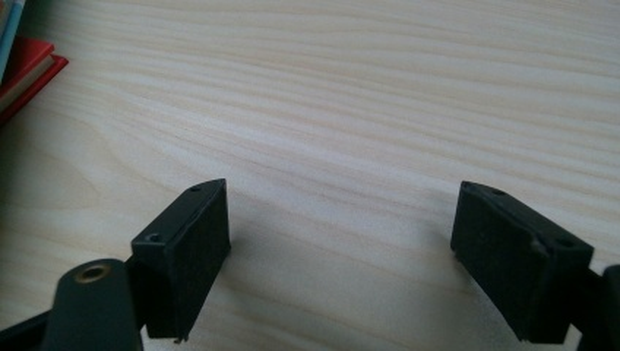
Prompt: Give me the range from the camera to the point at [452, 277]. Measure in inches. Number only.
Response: 3.9

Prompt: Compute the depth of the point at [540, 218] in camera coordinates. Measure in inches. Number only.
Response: 2.6

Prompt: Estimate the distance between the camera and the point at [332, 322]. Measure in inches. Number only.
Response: 3.6

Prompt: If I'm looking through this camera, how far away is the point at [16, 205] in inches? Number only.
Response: 4.4

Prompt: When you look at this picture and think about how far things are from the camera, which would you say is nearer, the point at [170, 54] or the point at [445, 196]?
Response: point at [445, 196]

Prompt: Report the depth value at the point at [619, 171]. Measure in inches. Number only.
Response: 4.6

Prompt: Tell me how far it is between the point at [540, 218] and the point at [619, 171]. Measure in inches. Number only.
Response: 3.3

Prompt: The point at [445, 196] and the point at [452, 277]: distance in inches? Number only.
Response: 1.1

